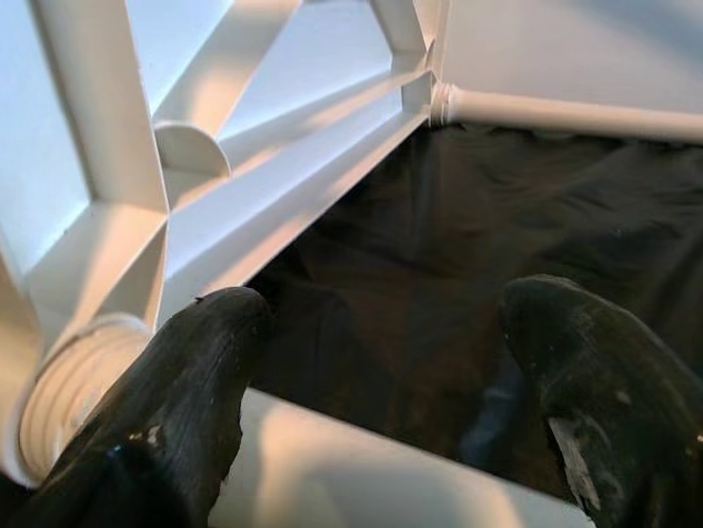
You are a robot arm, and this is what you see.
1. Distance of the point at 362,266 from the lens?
26.4 centimeters
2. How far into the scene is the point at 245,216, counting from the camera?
28.0 centimeters
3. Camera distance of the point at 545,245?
28.0 centimeters
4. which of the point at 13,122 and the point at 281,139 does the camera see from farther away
the point at 281,139
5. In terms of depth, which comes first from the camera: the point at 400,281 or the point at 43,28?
the point at 43,28
